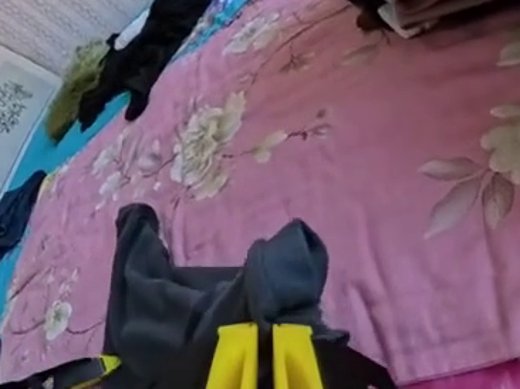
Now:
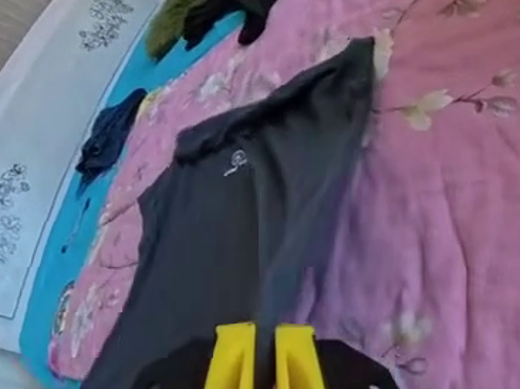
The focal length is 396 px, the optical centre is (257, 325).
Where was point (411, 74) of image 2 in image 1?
[257, 123]
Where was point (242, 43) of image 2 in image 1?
[128, 119]
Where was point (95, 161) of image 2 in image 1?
[1, 240]
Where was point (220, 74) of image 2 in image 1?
[111, 148]
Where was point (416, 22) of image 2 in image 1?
[263, 81]
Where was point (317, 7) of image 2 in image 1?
[189, 81]
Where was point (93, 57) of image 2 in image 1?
out of view
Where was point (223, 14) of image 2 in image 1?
[113, 96]
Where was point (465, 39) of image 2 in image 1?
[297, 88]
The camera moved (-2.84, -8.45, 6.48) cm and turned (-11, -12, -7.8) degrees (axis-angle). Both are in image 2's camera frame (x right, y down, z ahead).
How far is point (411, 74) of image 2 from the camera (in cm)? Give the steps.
In image 1: (257, 123)
Lens distortion: too large to triangulate
Depth by eye ≈ 38.2 cm
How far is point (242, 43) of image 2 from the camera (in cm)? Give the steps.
In image 1: (128, 119)
Lens distortion: too large to triangulate
Depth by eye ≈ 72.5 cm
